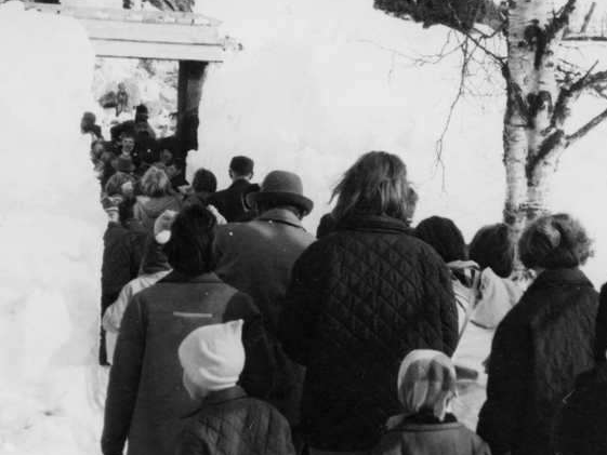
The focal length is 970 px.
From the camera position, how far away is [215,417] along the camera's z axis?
10.5 feet

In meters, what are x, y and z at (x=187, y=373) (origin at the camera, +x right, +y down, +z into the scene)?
(-0.39, 0.49, 3.27)

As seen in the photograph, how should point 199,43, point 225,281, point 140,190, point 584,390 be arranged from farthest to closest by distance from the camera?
point 199,43, point 140,190, point 225,281, point 584,390

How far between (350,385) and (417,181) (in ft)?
38.1

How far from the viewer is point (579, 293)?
11.9 ft

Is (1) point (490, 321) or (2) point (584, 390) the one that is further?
(1) point (490, 321)

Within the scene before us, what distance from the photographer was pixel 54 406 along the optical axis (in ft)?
21.5

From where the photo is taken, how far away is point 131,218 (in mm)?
7511

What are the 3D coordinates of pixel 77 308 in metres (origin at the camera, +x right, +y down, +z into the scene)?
(-2.15, 0.78, 9.39)

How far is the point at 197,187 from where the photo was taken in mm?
7903

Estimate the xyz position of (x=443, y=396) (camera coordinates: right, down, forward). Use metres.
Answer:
(0.47, 0.57, 3.27)

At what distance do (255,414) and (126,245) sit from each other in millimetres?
3762

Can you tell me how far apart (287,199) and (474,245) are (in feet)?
3.22

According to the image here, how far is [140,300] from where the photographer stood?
379 centimetres

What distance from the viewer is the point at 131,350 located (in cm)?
376

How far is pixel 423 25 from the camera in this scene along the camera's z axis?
18.9 metres

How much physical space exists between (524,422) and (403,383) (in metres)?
0.61

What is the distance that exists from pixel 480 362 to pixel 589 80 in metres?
4.03

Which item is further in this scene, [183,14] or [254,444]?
[183,14]

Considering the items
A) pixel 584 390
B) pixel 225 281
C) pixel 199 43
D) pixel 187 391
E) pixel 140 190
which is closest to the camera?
pixel 584 390

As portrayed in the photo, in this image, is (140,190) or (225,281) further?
(140,190)

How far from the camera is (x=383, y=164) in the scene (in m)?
3.88

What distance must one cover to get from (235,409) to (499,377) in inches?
41.7
